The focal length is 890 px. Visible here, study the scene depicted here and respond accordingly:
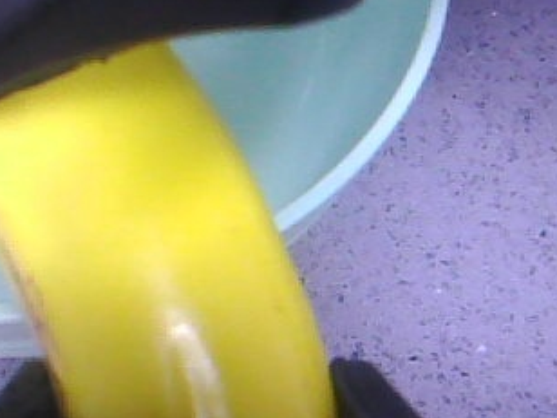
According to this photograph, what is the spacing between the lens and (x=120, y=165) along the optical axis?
0.10 metres

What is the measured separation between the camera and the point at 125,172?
0.10 meters

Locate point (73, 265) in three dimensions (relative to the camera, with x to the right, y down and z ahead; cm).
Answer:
(-2.2, 0.6, 9.5)

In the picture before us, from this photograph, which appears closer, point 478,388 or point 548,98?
point 478,388

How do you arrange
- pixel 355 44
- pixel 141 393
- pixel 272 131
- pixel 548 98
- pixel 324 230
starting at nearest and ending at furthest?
pixel 141 393, pixel 355 44, pixel 272 131, pixel 324 230, pixel 548 98

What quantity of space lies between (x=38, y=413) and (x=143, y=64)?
4.1 cm

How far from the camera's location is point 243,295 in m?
0.10

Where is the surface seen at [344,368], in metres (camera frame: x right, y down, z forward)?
(0.008, 0.019, 0.109)

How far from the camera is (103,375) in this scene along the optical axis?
0.312 ft

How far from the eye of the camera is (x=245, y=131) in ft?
0.86

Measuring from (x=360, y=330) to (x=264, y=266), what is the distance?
0.17m

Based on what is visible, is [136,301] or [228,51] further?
[228,51]

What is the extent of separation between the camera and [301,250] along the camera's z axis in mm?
272

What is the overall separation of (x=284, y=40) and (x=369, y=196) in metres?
0.06

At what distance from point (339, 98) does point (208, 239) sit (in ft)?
0.45

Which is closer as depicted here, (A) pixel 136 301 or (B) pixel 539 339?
(A) pixel 136 301

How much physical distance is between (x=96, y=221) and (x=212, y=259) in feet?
0.04

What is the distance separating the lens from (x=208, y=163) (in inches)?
3.97

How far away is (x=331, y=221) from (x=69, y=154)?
18.8 cm

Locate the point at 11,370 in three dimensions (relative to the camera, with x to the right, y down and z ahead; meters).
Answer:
(-0.073, 0.044, 0.239)

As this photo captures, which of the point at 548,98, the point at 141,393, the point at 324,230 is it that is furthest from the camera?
the point at 548,98

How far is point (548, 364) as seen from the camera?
266 mm

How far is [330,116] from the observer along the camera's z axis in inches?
8.92
